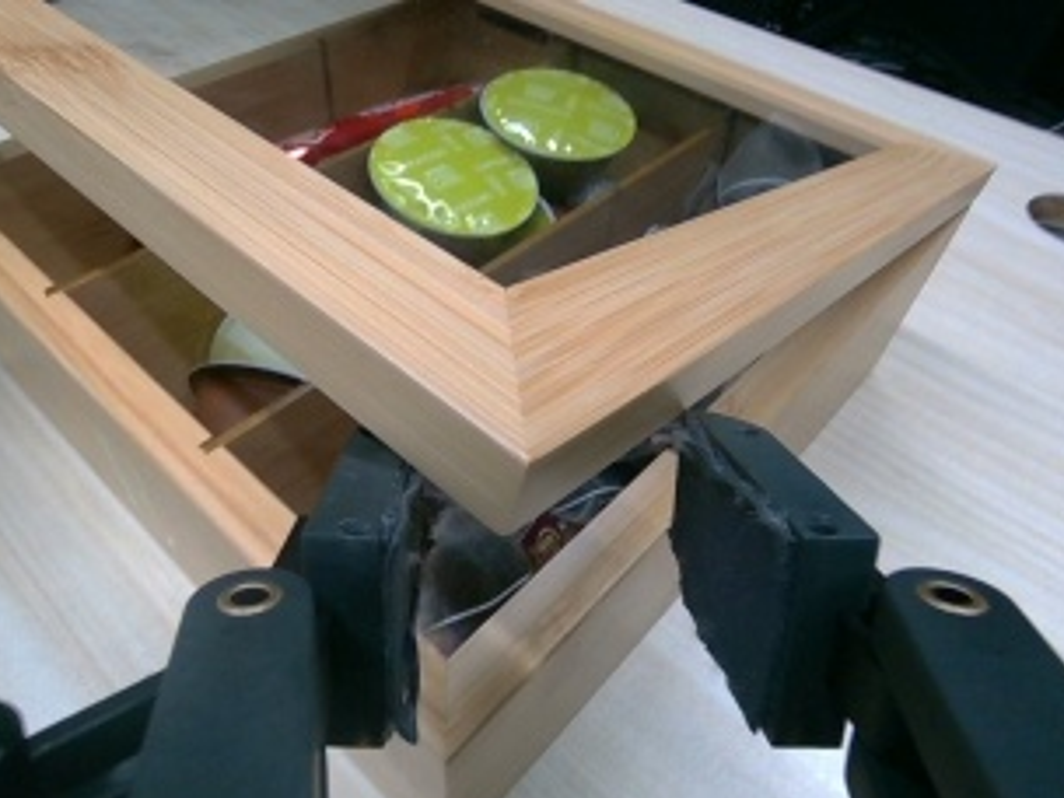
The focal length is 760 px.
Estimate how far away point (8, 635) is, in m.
0.205
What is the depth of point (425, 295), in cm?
9.1
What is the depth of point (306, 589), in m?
0.067
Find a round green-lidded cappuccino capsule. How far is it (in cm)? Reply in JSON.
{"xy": [453, 183], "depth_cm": 23.2}
